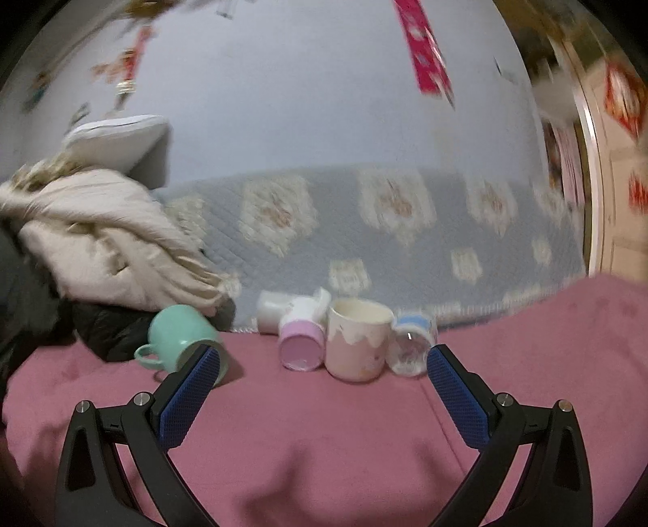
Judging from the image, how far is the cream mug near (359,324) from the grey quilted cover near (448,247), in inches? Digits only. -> 15.0
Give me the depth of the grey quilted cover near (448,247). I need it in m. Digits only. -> 0.534
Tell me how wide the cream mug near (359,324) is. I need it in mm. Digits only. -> 75
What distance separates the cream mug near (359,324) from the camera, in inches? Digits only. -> 11.0
